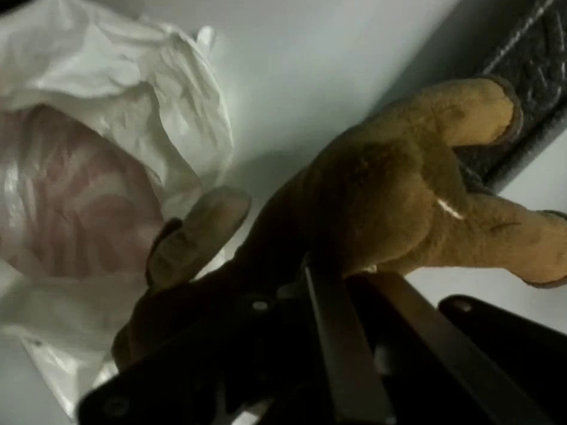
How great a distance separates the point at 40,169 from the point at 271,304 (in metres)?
0.35

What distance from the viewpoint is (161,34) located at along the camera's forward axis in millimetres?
402

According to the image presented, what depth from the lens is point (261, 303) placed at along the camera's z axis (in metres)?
0.12

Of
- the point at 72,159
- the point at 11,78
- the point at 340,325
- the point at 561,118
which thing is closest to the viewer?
the point at 340,325

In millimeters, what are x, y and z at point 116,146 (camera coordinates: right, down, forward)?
(-151, -60, 385)

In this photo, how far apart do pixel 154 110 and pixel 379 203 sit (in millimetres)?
307

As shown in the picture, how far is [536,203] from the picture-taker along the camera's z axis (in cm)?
25.1

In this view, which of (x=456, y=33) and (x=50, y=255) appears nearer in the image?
(x=456, y=33)

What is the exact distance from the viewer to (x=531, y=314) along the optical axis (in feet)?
0.83

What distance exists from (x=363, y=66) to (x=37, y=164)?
0.29 meters

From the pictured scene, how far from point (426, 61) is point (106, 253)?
29.9 cm

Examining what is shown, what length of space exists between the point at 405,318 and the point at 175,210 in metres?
0.30

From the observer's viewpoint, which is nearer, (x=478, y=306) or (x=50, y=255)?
(x=478, y=306)

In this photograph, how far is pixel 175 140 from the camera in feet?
1.25

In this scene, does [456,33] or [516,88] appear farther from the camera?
[456,33]

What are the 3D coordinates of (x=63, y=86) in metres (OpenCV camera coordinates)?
(-0.181, -0.103, 0.349)

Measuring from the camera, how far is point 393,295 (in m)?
0.12

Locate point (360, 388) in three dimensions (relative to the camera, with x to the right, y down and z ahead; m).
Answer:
(0.014, 0.032, 0.080)

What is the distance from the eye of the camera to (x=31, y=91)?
13.29 inches

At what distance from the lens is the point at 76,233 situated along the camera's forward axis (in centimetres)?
38.8

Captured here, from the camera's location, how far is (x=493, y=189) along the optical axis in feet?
0.78

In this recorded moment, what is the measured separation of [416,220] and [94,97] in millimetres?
329

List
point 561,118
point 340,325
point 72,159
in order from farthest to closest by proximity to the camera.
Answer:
point 72,159, point 561,118, point 340,325
